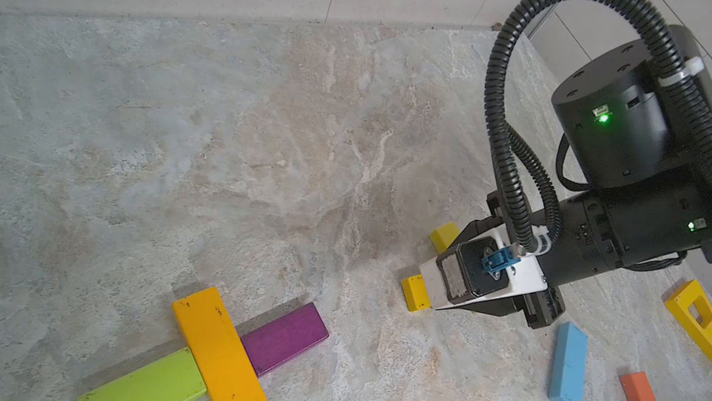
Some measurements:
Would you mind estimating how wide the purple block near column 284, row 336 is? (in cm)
Close to 2.8 cm.
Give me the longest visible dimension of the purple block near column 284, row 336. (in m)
I make the purple block near column 284, row 336 about 0.056 m.
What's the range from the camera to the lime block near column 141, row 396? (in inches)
It's 8.5 in away.
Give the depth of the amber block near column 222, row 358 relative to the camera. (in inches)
It's about 9.5 in away.
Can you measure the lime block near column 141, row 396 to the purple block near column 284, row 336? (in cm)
It's about 8.8 cm.
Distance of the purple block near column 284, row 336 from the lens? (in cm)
Its depth is about 26.5 cm.
